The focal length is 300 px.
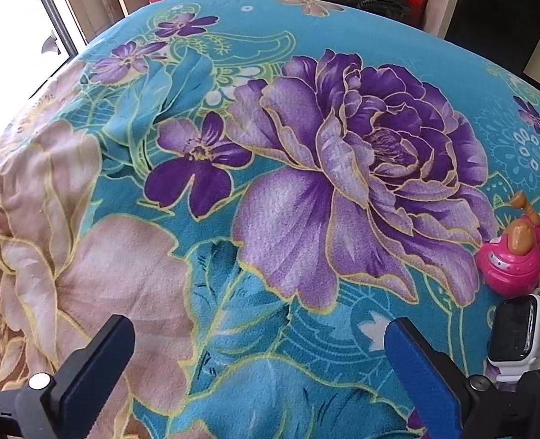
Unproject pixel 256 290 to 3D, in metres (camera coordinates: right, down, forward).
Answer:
(-0.007, 0.035, 0.145)

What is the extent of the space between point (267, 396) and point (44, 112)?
0.931 ft

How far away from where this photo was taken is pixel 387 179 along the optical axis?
0.173 meters

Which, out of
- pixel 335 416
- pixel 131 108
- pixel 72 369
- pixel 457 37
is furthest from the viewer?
pixel 457 37

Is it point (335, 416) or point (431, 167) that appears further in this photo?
point (431, 167)

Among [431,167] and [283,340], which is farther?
[431,167]

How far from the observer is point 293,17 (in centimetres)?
26.4

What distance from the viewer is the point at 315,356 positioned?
13.0cm

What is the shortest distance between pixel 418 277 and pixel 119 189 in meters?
0.182

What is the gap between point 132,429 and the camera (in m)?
0.111

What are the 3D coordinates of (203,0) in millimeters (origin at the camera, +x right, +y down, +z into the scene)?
(-78, -272, 294)

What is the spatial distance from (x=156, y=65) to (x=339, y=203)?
0.650 feet

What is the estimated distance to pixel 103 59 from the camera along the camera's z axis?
24.0 cm

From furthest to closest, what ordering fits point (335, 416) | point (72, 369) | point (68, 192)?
point (68, 192) > point (335, 416) > point (72, 369)

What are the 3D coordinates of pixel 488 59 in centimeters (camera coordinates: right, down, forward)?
(86.0, -62.9, 81.9)

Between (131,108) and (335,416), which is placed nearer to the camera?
(335,416)

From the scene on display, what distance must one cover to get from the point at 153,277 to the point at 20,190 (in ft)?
0.432

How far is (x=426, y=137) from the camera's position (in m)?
0.191

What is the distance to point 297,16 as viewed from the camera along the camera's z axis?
0.867 feet

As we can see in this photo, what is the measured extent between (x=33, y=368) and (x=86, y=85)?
23.4 centimetres

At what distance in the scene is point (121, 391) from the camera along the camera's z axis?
119mm

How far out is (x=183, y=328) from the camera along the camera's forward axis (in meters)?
0.136

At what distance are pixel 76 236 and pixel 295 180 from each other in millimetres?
138
